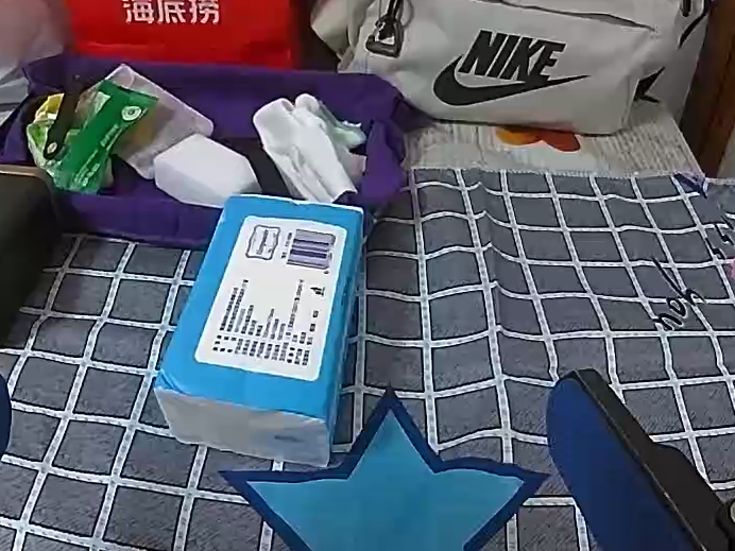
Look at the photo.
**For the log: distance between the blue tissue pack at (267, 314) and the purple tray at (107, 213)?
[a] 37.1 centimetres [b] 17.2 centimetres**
[b]

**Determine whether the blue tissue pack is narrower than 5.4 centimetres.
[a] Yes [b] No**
[b]

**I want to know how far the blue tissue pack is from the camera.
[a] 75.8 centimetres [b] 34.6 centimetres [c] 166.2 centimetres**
[b]

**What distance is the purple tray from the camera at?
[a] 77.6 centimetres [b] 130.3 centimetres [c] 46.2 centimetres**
[c]

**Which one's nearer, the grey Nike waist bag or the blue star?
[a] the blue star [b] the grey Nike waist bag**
[a]

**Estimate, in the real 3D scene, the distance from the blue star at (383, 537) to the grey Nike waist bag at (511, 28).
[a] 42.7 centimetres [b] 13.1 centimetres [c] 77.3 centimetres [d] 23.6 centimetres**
[a]

